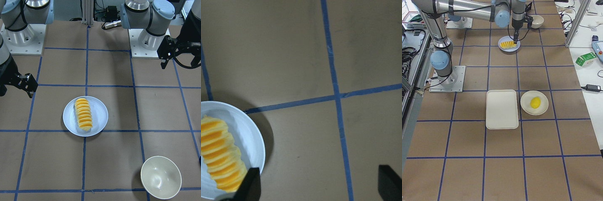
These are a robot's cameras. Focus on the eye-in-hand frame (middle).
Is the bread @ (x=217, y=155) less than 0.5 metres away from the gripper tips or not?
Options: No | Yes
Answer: Yes
